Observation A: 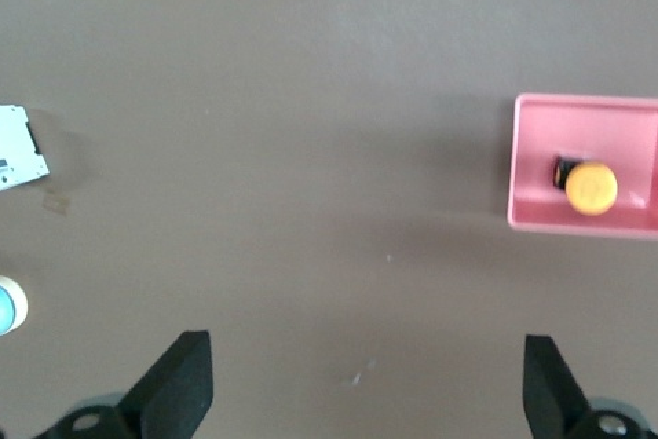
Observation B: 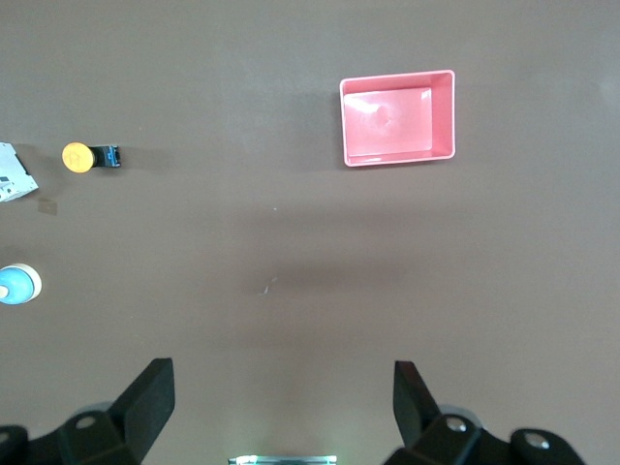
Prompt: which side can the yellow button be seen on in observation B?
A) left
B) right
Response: A

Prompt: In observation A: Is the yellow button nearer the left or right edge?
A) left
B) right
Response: B

